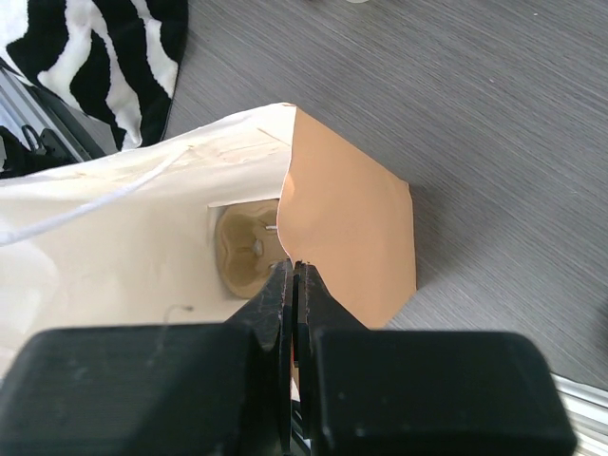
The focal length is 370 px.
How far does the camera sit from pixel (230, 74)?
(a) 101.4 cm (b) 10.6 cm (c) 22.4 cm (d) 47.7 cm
d

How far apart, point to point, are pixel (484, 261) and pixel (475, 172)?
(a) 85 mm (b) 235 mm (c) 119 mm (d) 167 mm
a

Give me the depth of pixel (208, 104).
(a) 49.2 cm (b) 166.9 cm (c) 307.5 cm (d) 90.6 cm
a

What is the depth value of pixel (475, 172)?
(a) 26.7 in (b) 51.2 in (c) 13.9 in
c

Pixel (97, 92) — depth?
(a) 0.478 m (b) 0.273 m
a

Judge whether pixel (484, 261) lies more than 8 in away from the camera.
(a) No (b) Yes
b

